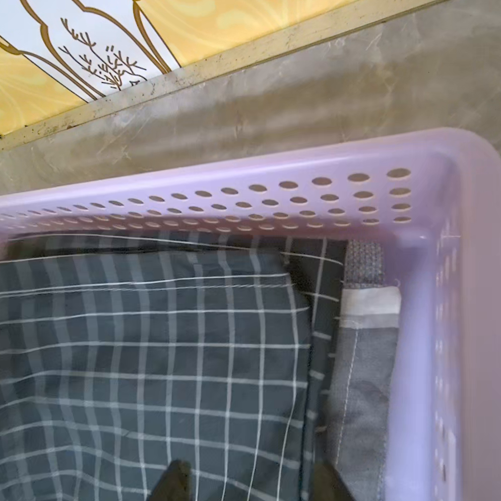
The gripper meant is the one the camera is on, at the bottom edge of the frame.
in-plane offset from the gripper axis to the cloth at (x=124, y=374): 0.07 m to the left / 0.05 m down
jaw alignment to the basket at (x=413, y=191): 0.07 m to the right / 0.06 m up
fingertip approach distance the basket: 0.08 m
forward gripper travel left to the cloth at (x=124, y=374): 0.10 m
